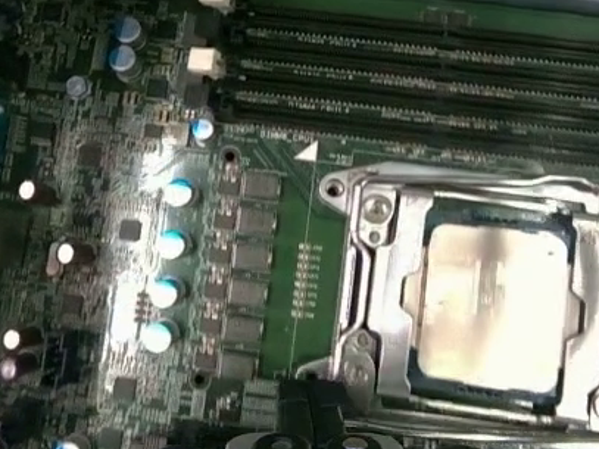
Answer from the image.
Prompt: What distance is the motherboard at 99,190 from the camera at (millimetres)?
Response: 177 mm.

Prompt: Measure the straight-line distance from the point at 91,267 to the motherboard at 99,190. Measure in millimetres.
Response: 23 mm.

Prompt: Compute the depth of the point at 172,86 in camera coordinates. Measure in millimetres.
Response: 178 mm.

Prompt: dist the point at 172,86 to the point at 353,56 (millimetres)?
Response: 57 mm.

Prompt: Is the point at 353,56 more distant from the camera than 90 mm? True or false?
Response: True.

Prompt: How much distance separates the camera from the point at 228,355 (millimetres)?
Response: 171 mm.

